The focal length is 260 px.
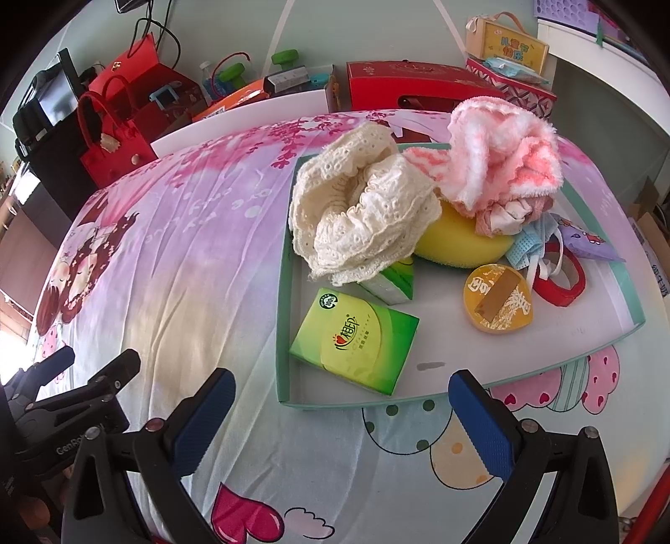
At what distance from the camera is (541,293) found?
6.02 inches

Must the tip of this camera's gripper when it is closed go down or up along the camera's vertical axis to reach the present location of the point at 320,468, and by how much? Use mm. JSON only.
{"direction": "down", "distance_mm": 68}

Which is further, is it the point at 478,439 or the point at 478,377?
the point at 478,377

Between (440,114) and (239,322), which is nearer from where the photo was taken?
(239,322)

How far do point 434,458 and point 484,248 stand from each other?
0.445 ft

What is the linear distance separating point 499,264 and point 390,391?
0.12m

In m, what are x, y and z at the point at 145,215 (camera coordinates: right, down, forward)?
(-0.283, -0.116, 0.286)

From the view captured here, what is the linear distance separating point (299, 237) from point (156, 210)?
28.1 cm

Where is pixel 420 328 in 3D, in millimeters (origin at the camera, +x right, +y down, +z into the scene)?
(53, 22, 162)

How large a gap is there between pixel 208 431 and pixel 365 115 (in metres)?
0.44

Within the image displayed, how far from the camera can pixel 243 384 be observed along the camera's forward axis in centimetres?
16.1

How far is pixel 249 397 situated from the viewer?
0.16 metres

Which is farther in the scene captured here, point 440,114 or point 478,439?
point 440,114

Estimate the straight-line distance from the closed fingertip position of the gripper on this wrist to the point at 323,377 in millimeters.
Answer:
33

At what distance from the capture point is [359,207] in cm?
12.9

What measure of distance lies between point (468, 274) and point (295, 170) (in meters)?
0.18

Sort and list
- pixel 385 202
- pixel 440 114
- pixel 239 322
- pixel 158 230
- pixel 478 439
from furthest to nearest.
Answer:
pixel 440 114 → pixel 158 230 → pixel 239 322 → pixel 385 202 → pixel 478 439

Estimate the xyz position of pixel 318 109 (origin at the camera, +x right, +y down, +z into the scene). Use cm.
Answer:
(-3.7, -33.9, 38.0)

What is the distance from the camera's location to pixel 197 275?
0.21 m

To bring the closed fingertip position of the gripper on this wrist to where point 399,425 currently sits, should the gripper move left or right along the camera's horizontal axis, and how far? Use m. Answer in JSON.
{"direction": "right", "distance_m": 0.035}

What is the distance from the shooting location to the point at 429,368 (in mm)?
149

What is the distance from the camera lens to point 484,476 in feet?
0.36

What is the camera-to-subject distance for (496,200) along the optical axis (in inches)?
5.13

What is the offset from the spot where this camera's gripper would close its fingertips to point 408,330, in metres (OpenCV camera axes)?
(0.038, -0.017, 0.011)

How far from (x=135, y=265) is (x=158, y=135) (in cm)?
44.0

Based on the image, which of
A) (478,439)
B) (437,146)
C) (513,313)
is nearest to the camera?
(478,439)

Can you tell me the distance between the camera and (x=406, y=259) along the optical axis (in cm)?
15.9
